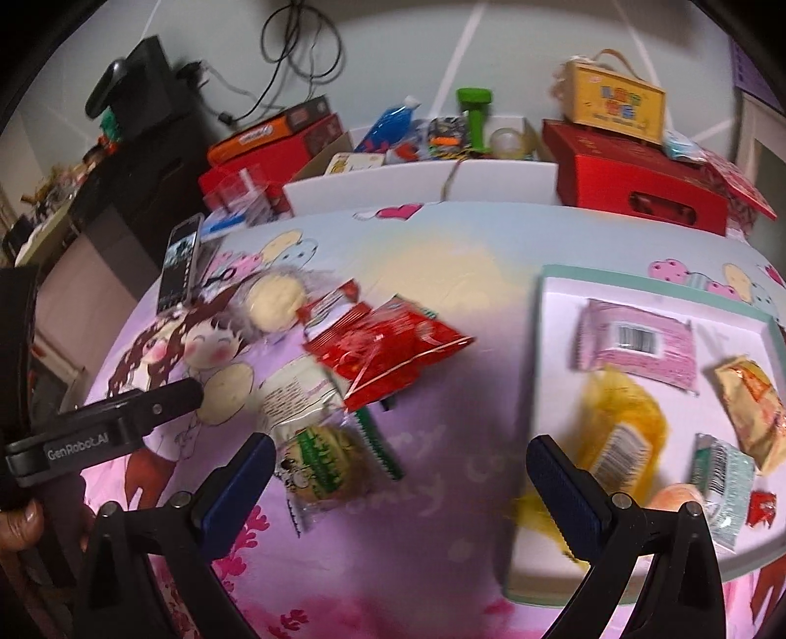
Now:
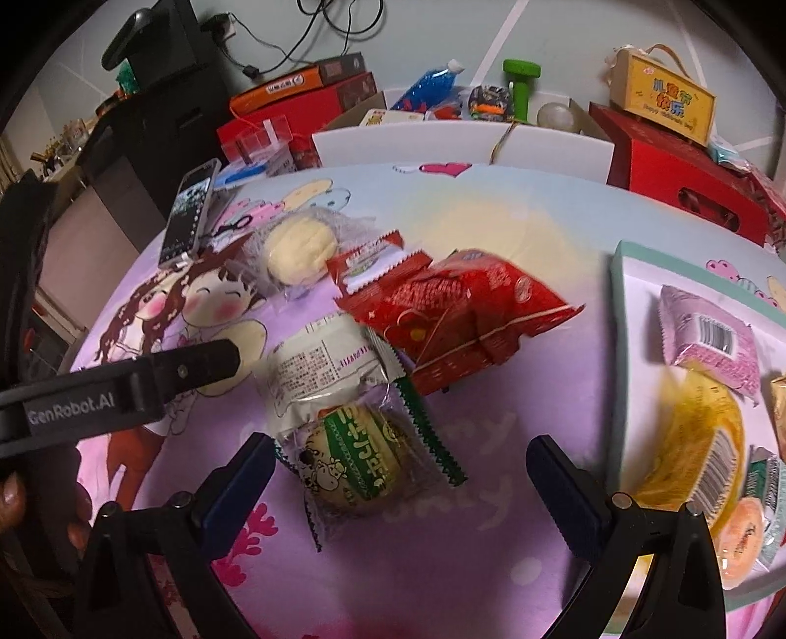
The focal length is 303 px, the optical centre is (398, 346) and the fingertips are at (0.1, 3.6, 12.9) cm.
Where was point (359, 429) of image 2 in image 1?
[323, 442]
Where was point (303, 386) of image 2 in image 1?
[282, 413]
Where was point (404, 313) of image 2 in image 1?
[346, 354]
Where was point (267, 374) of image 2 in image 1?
[255, 406]
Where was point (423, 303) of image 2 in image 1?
[357, 346]
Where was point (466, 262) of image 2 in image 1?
[387, 312]
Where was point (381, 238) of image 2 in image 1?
[339, 288]
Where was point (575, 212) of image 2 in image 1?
[513, 239]
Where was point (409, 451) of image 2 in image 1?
[359, 456]
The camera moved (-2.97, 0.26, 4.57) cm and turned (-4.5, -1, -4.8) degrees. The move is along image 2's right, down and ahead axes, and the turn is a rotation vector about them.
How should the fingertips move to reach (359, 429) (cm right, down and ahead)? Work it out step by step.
Match in image 1: (323, 442)
Lens distortion: too large to triangulate
Depth ≈ 13.4 cm
Right of the camera = (x - centre x) · depth / focal length = (359 - 398) · 13.4 / 303 = -1.7 cm
Down from the camera = (y - centre y) · depth / focal length = (429 - 346) · 13.4 / 303 = 3.7 cm
From the fingertips = (right, down, depth) - fingertips = (-1.7, 3.7, 13.4) - (0.1, 3.6, 12.9) = (-1.8, 0.1, 0.5) cm
Is that point where the fingertips would close? yes
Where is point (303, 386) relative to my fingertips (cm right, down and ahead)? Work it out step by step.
Match in image 1: (282, 413)
Lens distortion: too large to triangulate
Depth ≈ 15.2 cm
Right of the camera ≈ -5.0 cm
Down from the camera ≈ 2.1 cm
From the fingertips = (right, down, depth) - fingertips = (-5.0, 2.1, 15.2) - (0.1, 3.6, 12.9) = (-5.1, -1.5, 2.3) cm
Is that point where the fingertips would close? no
